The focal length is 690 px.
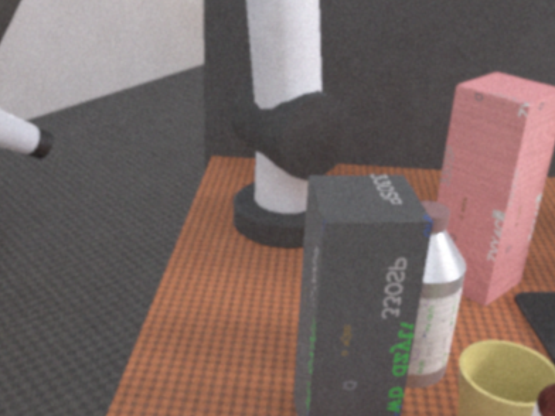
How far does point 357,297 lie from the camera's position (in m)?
0.453

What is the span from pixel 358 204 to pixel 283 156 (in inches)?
11.70

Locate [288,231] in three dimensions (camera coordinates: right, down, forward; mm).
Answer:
(12, 27, 783)

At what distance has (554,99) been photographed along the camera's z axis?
0.642 m

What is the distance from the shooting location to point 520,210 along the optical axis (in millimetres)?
682

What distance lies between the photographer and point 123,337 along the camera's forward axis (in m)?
1.932

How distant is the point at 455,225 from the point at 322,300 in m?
0.301

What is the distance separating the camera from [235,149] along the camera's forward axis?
40.31 inches

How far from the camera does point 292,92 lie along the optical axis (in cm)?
73.3

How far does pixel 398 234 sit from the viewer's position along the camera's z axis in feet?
1.423

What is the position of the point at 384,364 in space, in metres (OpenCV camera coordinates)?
(0.075, 0.110, 0.482)

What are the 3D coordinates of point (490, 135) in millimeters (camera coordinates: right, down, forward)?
(198, -68, 648)

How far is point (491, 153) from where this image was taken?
653mm

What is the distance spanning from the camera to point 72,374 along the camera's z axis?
1.787 meters
